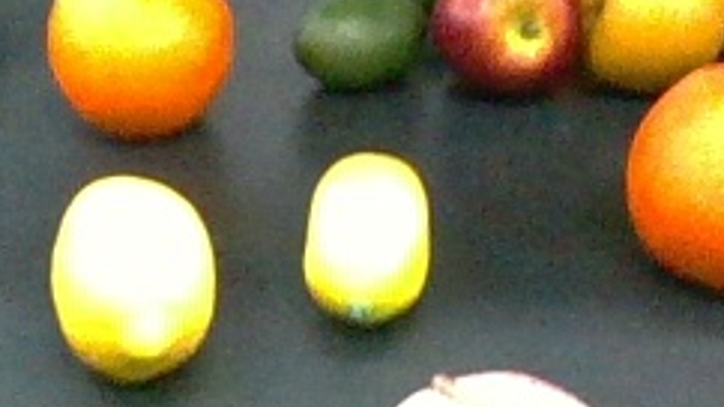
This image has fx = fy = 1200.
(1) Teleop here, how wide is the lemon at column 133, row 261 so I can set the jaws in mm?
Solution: 63
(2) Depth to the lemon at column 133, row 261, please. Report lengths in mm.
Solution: 460
